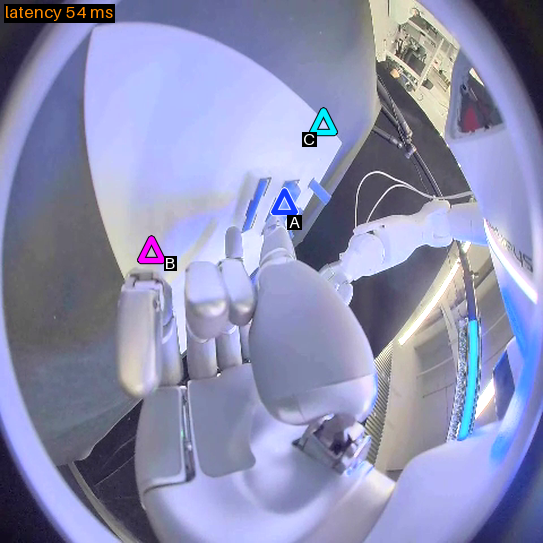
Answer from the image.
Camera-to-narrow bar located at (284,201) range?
6.3 in
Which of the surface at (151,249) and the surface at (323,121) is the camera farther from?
The surface at (323,121)
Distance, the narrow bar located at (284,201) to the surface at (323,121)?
4.2 in
